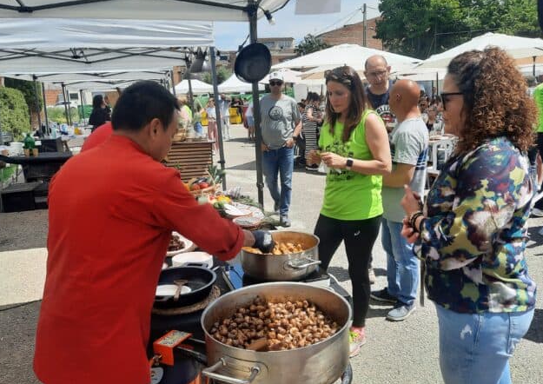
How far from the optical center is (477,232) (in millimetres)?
1439

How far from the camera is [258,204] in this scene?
3640mm

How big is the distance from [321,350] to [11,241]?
20.1 ft

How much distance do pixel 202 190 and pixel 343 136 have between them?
4.32 feet

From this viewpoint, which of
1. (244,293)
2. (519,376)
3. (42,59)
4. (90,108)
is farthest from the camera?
(90,108)

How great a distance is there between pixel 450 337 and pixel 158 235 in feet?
3.74

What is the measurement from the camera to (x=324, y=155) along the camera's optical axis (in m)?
2.77

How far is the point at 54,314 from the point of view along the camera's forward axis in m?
1.45

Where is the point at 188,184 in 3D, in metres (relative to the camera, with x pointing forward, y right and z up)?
(3.80, -0.71, 0.06)

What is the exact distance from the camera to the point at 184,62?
30.4 feet

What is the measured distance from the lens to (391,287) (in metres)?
3.98

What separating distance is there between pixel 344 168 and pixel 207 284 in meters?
1.19

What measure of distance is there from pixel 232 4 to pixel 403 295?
3264 mm

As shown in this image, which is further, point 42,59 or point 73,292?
point 42,59

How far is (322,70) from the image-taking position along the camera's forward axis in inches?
498

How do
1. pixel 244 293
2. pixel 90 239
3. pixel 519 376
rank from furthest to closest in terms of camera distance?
pixel 519 376 → pixel 244 293 → pixel 90 239

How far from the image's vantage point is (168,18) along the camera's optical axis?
4.70m

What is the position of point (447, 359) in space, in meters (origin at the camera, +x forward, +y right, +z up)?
(1.66, 0.68, -0.64)

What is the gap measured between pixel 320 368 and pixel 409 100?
248 centimetres

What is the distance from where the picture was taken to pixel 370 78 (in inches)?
177

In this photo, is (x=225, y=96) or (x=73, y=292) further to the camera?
(x=225, y=96)

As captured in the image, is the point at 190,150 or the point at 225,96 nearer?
the point at 190,150

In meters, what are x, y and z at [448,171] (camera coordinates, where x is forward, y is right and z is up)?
(1.59, 0.65, 0.07)
